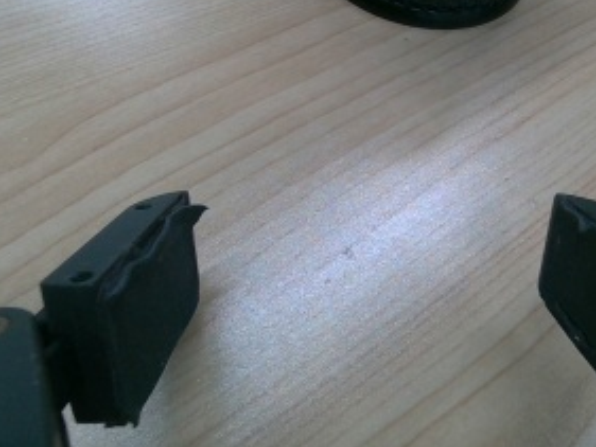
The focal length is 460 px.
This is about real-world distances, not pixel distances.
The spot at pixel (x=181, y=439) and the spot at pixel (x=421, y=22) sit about 15.0 cm from each other.
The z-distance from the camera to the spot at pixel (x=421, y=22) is 16.1 cm.
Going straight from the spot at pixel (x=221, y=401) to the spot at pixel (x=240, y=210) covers 4.8 cm.
